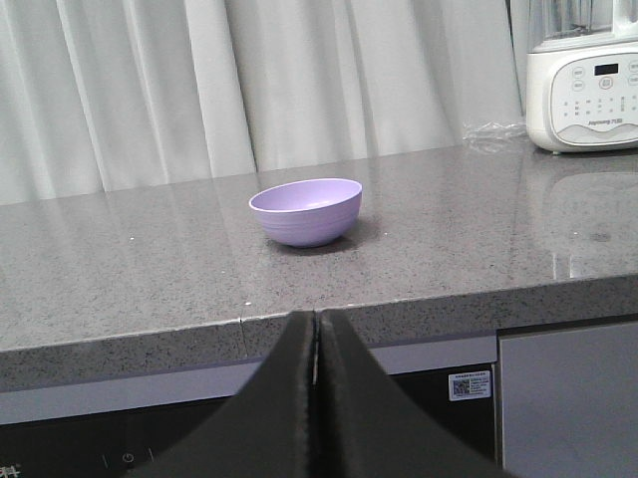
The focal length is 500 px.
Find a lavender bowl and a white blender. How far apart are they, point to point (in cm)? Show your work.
Lavender bowl: at (309, 213), depth ≈ 51.8 cm
White blender: at (583, 40), depth ≈ 74.8 cm
Gap in the image plane ≈ 48.2 cm
Depth gap = 74.8 − 51.8 = 23.0 cm
Total distance = √(gap in the image plane² + depth gap²) = √(48.2² + 23.0²) = 53.4 cm
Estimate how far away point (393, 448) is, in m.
0.066
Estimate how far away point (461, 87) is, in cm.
101.9
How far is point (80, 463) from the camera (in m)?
0.497
